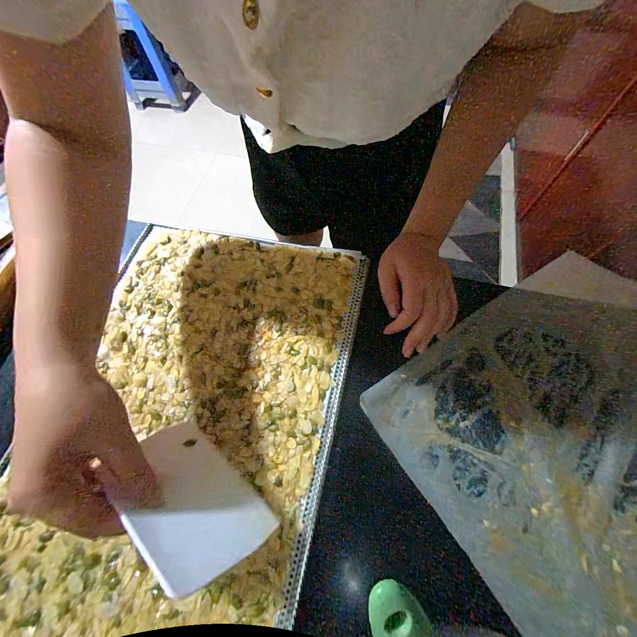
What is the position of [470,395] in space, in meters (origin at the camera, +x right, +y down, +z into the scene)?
(0.163, 0.082, 0.305)

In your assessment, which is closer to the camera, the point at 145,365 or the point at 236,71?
the point at 236,71

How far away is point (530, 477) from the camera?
26.8 cm

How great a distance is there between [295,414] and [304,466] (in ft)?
0.16

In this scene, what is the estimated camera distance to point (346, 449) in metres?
0.29

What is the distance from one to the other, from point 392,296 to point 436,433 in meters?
0.15

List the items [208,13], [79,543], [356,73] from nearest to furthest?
[208,13] → [356,73] → [79,543]

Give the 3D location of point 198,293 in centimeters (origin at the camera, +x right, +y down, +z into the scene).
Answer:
(-15.2, -3.2, 36.1)

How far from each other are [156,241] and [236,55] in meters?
0.29

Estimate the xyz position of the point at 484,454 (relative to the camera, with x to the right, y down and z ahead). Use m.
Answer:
(0.163, 0.134, 0.280)

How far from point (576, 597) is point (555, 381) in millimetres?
184

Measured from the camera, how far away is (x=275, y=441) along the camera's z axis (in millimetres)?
291

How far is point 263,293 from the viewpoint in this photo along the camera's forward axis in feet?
1.18

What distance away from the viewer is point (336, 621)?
23.5 centimetres

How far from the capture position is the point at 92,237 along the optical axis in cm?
24.1

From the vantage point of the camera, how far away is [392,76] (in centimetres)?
19.4

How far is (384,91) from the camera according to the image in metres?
0.20

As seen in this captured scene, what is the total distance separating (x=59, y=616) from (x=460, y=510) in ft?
1.17

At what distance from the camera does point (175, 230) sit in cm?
40.9

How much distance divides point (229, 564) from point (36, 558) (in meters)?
0.21

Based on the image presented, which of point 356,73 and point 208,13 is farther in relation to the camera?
point 356,73

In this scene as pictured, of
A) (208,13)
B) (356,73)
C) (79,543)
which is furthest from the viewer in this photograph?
(79,543)
